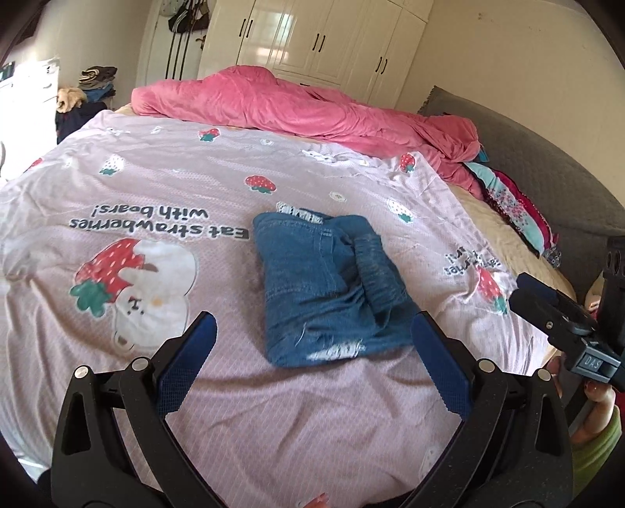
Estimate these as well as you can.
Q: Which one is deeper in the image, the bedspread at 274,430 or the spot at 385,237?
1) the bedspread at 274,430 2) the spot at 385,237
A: 2
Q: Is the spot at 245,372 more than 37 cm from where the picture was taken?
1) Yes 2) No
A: 2
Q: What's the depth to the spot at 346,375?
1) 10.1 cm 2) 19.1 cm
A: 2
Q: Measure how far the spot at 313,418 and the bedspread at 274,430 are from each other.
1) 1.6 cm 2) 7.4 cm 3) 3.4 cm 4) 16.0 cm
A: 3
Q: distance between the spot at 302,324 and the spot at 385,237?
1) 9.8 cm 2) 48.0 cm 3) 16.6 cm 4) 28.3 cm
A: 4
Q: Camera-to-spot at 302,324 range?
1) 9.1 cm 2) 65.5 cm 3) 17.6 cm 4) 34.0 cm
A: 3
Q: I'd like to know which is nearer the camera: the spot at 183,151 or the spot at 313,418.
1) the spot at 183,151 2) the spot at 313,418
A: 2
